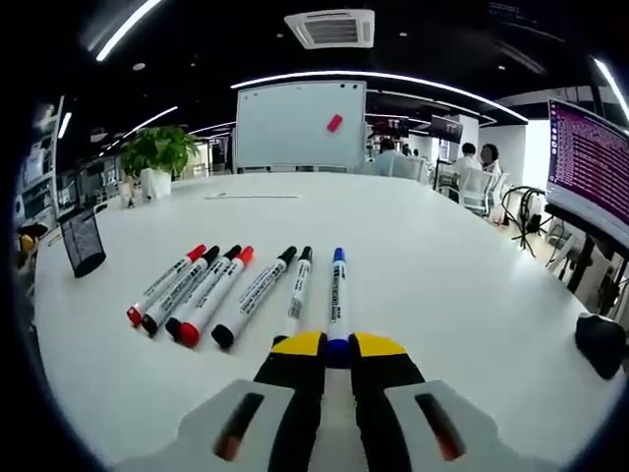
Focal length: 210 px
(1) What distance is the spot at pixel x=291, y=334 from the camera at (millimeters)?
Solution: Approx. 119 mm
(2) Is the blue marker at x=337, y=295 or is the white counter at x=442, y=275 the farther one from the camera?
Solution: The white counter
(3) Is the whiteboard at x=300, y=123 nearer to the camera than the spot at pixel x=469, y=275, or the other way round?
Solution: The spot at pixel x=469, y=275
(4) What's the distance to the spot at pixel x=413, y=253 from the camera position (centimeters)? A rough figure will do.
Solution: Approx. 24 cm
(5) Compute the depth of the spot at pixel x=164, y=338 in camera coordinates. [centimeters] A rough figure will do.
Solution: Approx. 10 cm
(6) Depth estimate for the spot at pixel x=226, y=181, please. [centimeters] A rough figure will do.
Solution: Approx. 81 cm
